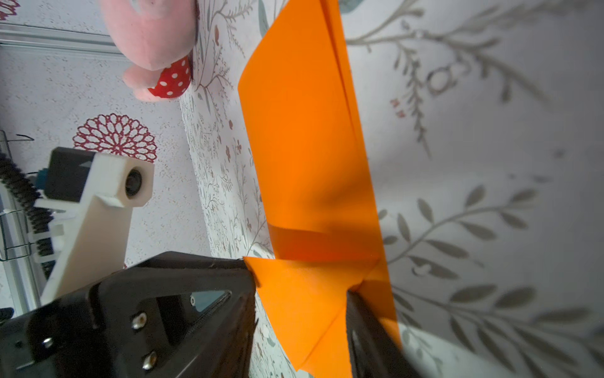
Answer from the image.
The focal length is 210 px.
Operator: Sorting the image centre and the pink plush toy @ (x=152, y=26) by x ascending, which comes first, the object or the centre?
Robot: The object
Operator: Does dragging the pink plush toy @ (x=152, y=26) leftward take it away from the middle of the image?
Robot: Yes
